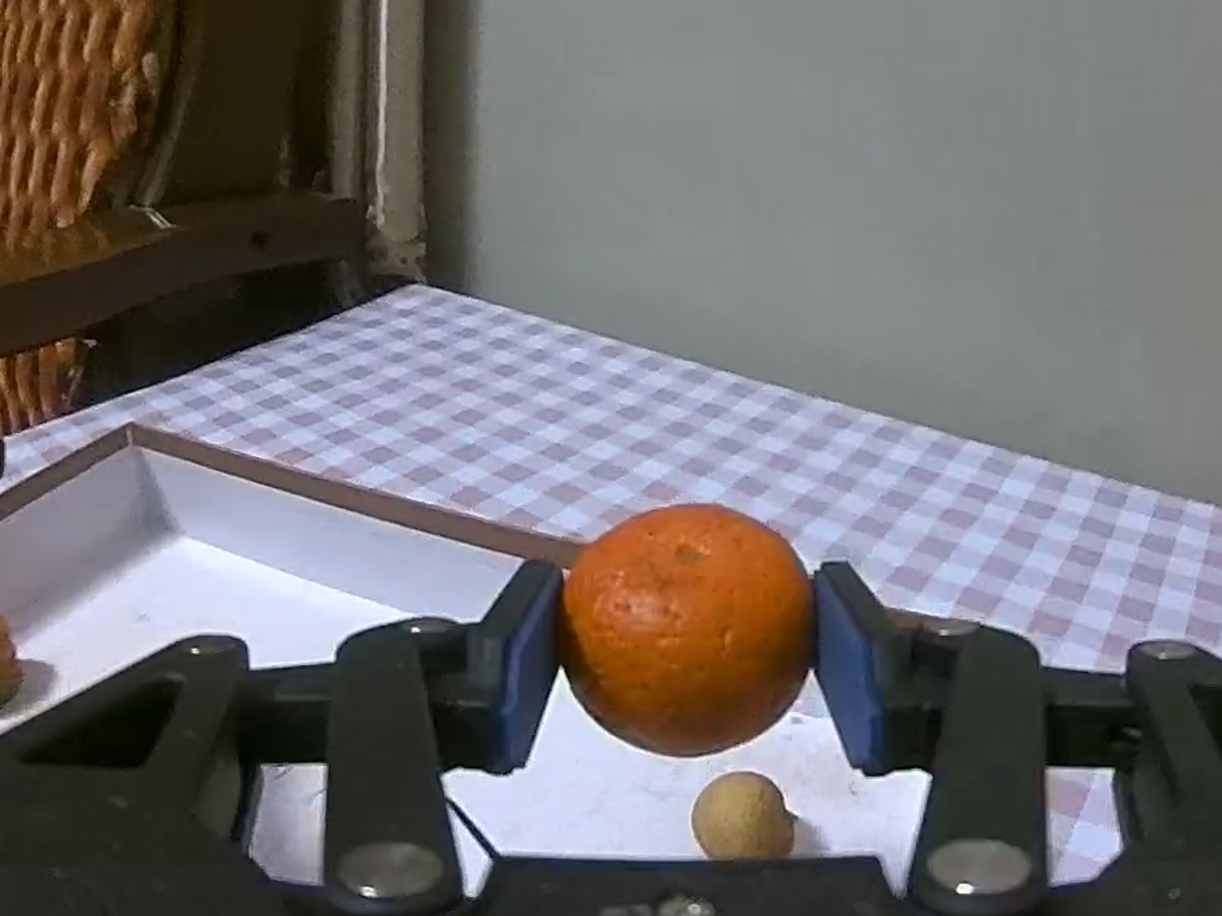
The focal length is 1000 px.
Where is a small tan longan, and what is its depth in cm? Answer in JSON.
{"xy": [741, 816], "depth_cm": 22.7}
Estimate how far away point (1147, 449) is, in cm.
49.4
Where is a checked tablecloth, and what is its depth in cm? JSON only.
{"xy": [982, 498], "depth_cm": 44.4}
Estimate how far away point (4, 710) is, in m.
0.249
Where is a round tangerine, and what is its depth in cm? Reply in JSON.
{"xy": [687, 648], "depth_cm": 12.0}
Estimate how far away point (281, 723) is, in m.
0.085
